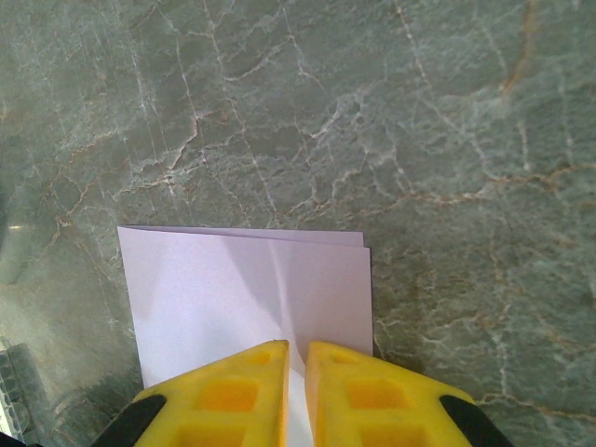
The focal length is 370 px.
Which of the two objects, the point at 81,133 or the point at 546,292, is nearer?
the point at 546,292

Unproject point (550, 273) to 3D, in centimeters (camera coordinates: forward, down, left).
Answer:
(6.0, 0.9, -4.2)

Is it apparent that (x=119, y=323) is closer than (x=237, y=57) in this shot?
No

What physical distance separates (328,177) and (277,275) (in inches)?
1.17

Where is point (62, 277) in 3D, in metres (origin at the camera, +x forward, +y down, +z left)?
(0.172, 0.027, 0.114)

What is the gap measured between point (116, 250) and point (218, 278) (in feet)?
0.18

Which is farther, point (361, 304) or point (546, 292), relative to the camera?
point (361, 304)

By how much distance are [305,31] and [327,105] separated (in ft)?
0.06

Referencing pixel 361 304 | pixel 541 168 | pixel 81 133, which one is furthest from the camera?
pixel 81 133

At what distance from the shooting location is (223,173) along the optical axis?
0.10 metres

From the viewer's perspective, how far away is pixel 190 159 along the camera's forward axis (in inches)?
4.18

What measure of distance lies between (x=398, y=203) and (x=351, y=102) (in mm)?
23

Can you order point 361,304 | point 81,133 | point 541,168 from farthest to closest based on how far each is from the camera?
point 81,133 → point 361,304 → point 541,168

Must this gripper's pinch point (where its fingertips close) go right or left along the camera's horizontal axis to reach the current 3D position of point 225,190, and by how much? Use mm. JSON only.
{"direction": "left", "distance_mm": 21}

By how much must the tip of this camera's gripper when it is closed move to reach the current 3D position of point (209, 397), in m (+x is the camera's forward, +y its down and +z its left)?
(-0.022, -0.001, 0.019)

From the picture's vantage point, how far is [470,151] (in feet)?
0.21

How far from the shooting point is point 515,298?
6.4cm

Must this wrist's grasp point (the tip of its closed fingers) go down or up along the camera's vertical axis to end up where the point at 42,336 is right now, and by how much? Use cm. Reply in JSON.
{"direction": "down", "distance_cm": 3.0}

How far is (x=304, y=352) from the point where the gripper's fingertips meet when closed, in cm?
0.1

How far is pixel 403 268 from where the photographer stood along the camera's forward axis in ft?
0.25

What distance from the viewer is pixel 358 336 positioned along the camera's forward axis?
0.08m

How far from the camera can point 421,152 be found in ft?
0.23

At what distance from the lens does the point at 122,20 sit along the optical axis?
0.371 ft

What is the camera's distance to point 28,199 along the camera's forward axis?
0.18 m

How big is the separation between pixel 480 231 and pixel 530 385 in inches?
1.14

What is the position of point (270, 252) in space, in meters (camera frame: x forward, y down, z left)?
(0.094, 0.008, 0.008)

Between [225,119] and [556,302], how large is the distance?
82 millimetres
